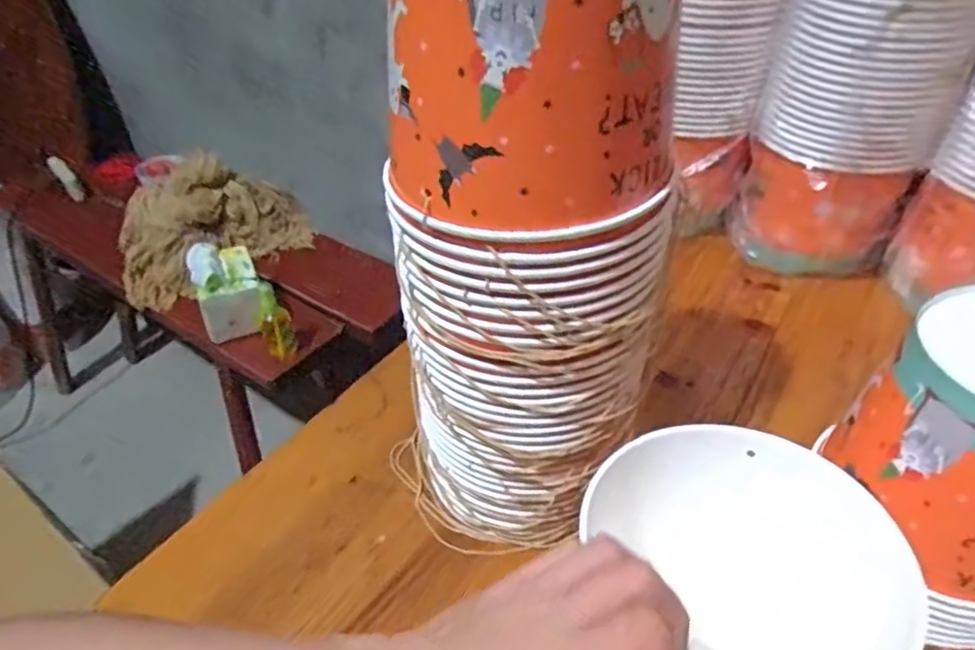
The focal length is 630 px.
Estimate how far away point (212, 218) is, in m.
1.082
